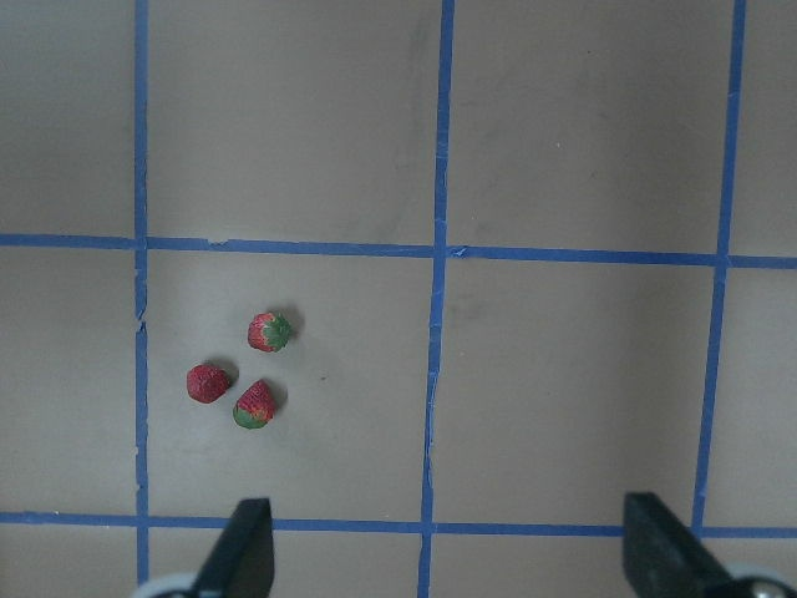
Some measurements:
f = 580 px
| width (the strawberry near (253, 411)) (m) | 0.03 |
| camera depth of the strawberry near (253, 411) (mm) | 451 |
